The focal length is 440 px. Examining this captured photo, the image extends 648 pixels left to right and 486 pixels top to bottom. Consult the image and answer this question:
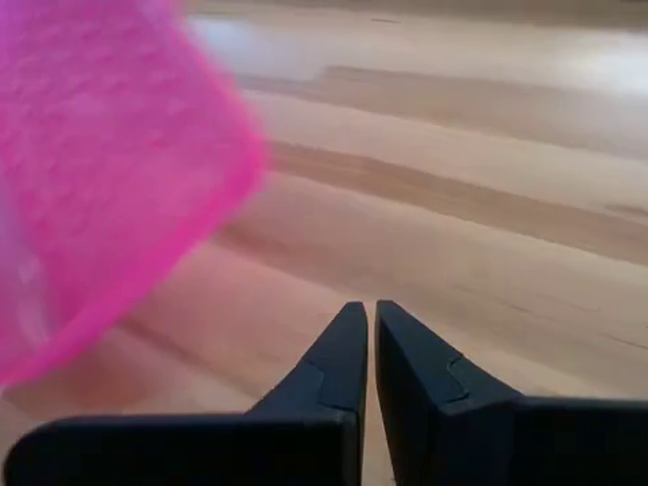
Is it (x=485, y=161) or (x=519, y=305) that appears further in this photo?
(x=485, y=161)

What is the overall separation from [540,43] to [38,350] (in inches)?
10.85

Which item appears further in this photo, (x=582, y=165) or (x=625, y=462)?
(x=582, y=165)

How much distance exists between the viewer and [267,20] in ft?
0.943

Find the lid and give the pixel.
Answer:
[88,161]

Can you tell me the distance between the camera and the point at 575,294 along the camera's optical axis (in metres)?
0.153

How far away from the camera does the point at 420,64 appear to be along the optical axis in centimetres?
23.3

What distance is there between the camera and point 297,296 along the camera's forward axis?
0.176 m

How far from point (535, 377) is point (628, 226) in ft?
0.230

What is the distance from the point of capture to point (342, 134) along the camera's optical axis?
0.716 feet

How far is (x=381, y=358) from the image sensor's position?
3.40 inches

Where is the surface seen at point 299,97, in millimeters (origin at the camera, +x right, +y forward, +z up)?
(-14, 240, 79)

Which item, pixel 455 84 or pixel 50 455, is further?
pixel 455 84

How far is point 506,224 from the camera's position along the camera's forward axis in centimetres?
17.3

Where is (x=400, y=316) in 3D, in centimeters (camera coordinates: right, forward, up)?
(1.6, 9.3, -1.6)

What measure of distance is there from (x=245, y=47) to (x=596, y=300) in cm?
24.0

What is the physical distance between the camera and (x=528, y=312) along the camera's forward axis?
15.3 cm

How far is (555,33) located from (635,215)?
11.4 centimetres
